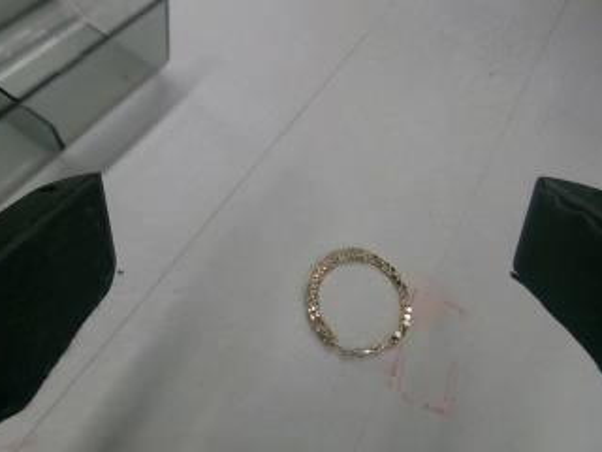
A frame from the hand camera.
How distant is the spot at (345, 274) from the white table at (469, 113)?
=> 12.1 cm
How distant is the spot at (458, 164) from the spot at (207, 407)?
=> 15.9 cm
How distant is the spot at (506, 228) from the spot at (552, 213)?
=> 13.0 cm
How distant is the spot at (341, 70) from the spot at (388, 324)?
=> 13.0 cm
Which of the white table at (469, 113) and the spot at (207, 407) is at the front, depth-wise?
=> The spot at (207, 407)
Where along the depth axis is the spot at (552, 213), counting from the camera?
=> 7.8 cm
